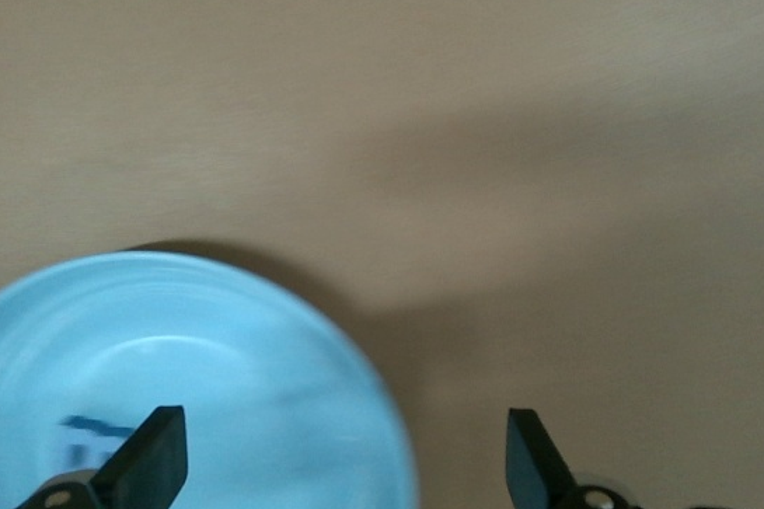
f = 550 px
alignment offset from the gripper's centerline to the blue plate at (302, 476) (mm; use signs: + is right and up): [-23, -48]
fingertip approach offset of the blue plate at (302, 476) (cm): 6.4
